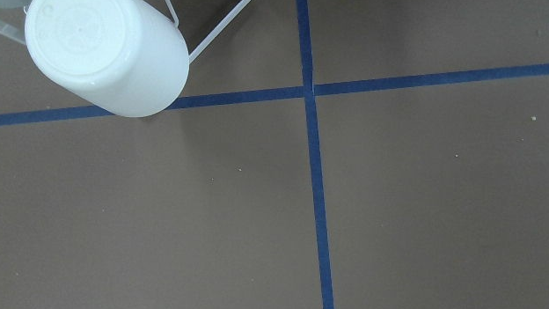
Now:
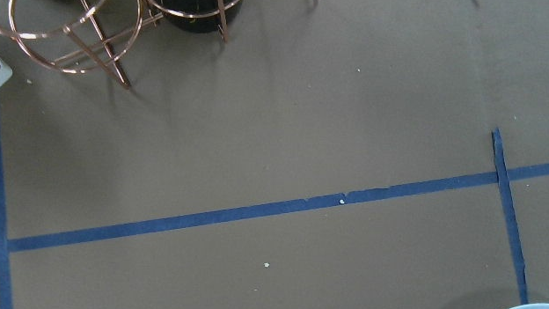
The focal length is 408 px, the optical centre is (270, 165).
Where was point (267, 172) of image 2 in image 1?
[539, 35]
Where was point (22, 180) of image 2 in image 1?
[326, 33]
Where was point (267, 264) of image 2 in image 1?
[534, 118]
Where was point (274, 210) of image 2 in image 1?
[543, 71]
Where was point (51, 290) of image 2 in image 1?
[350, 129]
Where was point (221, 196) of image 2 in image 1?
[497, 55]
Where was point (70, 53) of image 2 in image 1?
out of view
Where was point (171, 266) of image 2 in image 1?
[451, 114]
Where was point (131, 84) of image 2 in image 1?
out of view
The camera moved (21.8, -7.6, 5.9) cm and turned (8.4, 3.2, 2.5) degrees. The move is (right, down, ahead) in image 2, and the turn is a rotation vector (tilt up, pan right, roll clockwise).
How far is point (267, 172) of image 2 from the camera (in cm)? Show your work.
Same point in image 1: (539, 35)
Lens distortion: small
Without the rotation = (539, 35) rotated by (-8.4, -3.2, -2.5) degrees = (494, 91)
Shift in x = 494 − 267 = 227 px
Pixels from centre = 494 − 270 = 224 px
Depth = (focal length × move right − pixels from centre × move ahead) ÷ shift = (408 × 21.8 − 224 × 5.9) ÷ 227 = (8894.4 − 1321.6) ÷ 227 = 7572.8 ÷ 227 = 33.4 cm
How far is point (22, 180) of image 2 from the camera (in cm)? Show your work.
Same point in image 1: (326, 33)
Lens distortion: small
Without the rotation = (326, 33) rotated by (-8.4, -3.2, -2.5) degrees = (297, 95)
Shift in x = 297 − 22 = 275 px
Pixels from centre = 297 − 270 = 27 px
Depth = (focal length × move right − pixels from centre × move ahead) ÷ shift = (408 × 21.8 − 27 × 5.9) ÷ 275 = (8894.4 − 159.3) ÷ 275 = 8735.1 ÷ 275 = 31.8 cm
